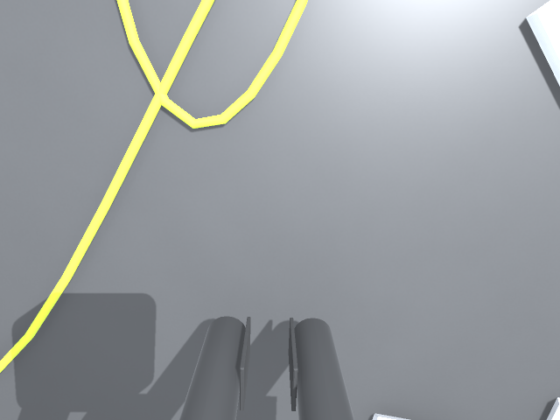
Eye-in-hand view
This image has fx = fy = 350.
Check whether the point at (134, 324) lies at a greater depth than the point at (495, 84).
Yes
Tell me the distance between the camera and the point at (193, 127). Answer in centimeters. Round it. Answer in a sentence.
The camera sees the point at (193, 127) at a depth of 11 centimeters.
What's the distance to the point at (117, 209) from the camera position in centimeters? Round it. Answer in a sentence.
The point at (117, 209) has a depth from the camera of 12 centimeters.
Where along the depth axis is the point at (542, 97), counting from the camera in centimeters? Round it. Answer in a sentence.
In this image, the depth of the point at (542, 97) is roughly 11 centimeters.
